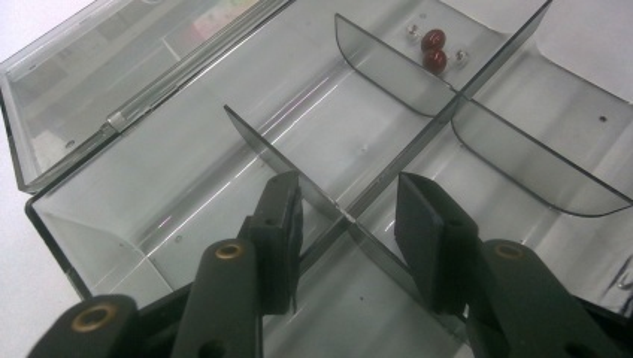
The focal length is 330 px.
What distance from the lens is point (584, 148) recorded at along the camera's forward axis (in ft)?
0.417

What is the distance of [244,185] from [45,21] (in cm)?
15.9

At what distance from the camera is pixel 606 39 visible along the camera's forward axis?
146 mm

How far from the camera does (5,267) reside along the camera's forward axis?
0.415 feet

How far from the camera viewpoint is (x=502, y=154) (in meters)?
0.122

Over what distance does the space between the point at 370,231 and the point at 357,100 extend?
0.059 metres

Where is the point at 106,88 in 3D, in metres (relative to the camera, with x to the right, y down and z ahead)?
(-0.103, -0.045, 0.158)

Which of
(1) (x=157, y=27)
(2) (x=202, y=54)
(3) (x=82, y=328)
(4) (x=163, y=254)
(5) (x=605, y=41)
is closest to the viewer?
(3) (x=82, y=328)

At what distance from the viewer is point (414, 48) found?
0.152m

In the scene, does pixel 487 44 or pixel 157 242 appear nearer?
pixel 157 242

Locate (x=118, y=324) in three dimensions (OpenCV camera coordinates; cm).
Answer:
(-2.9, 2.1, 4.6)

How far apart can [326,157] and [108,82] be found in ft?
0.385

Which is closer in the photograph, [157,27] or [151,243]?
[151,243]

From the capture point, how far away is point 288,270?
0.067m

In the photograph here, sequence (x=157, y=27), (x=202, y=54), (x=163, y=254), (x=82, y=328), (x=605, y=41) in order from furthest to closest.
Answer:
1. (x=157, y=27)
2. (x=605, y=41)
3. (x=163, y=254)
4. (x=202, y=54)
5. (x=82, y=328)

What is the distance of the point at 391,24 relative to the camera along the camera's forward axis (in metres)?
0.158

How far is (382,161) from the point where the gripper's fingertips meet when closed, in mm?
28

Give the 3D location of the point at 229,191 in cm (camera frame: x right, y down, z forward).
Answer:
(-3.5, 0.5, 13.1)

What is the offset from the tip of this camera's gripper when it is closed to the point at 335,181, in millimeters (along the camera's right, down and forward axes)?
(-2, -7, 16)

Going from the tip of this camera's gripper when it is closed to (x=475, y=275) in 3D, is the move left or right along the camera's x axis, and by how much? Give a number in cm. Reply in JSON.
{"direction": "right", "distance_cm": 2.0}

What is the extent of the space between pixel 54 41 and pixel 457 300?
0.736 ft

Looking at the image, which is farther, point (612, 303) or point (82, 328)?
point (612, 303)

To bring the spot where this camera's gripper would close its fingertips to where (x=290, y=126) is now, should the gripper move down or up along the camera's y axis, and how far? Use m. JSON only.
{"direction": "up", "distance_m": 0.030}

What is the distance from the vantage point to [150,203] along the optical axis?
131 mm

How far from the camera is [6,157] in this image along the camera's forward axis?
0.482ft

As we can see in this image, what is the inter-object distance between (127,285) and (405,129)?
12.0 cm
